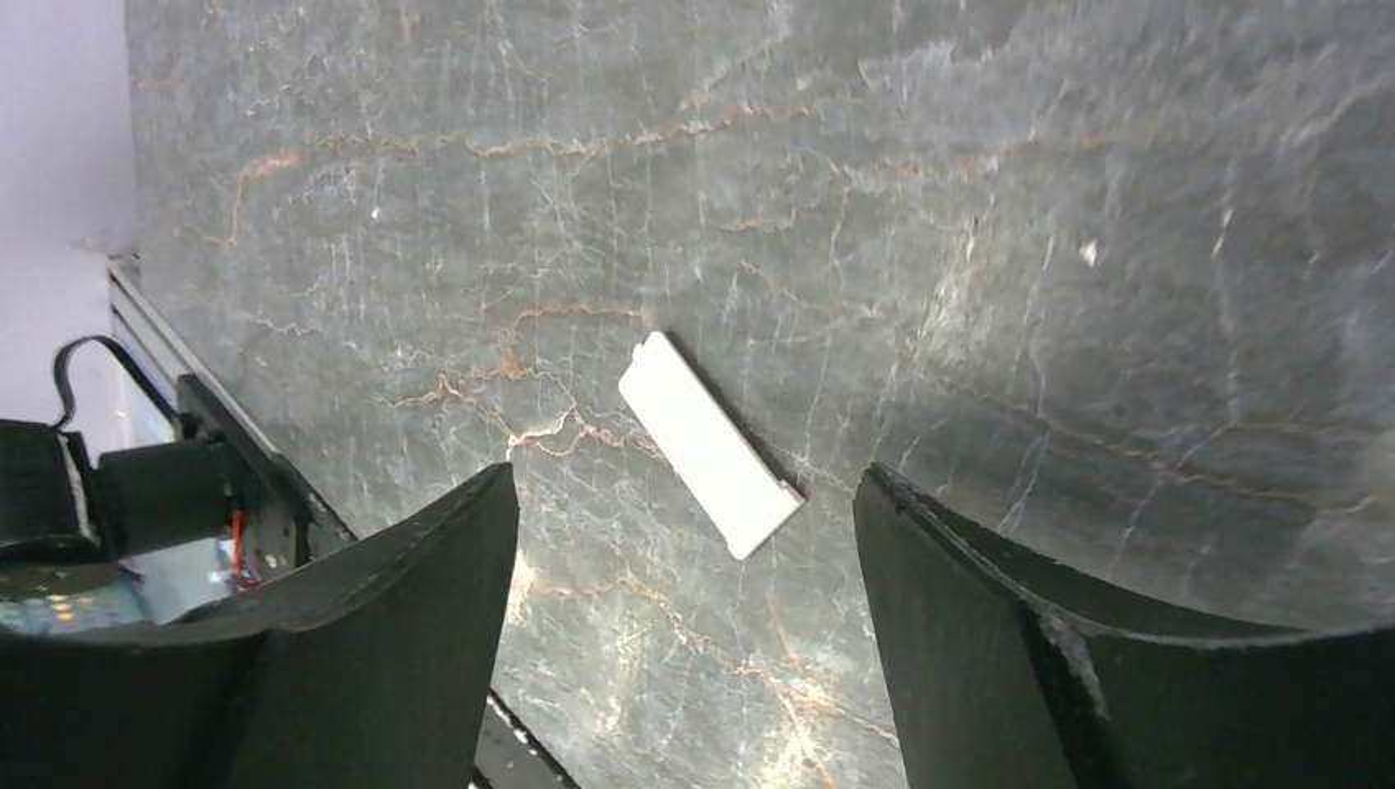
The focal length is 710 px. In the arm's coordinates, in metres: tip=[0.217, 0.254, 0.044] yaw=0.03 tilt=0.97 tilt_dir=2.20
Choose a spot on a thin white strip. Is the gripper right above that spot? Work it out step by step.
Thin white strip: pixel (747, 502)
Spot straight below the gripper: (782, 448)
Gap right in the image ≈ -0.009 m
Gap up in the image ≈ -0.016 m
Image right, in the arm's axes = (cos(yaw), sin(yaw)) = (cos(0.03), sin(0.03)) = (1.000, 0.030)
Image up, in the arm's axes = (-sin(yaw), cos(yaw)) = (-0.030, 1.000)
Move = gap right · image right + gap up · image up = -0.009 · (1.000, 0.030) + (-0.016) · (-0.030, 1.000) = (-0.009, -0.016) m
Goal = tip + move = (0.217, 0.254) + (-0.009, -0.016) = (0.208, 0.238) m
Distance to move = √((-0.009)² + (-0.016)²) = 0.018 m
Lined up (within 0.02 m)? 0.018 < 0.02, so yes
